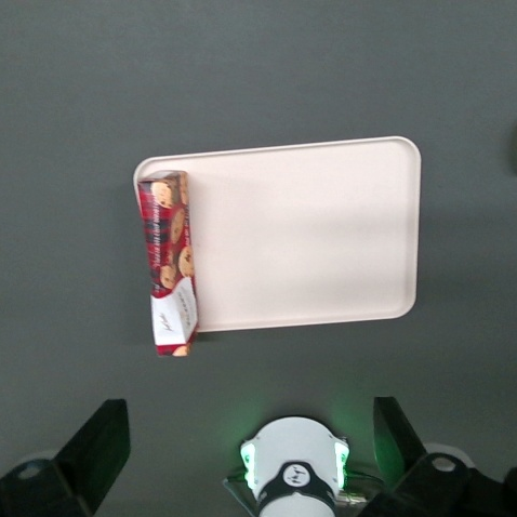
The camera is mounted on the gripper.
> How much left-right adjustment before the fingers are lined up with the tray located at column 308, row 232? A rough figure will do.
0.06 meters to the right
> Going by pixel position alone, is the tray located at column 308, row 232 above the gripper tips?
yes
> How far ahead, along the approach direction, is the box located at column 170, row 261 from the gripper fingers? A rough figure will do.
approximately 0.35 meters
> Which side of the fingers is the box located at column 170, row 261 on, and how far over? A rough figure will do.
0.12 meters to the left
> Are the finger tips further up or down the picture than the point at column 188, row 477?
up
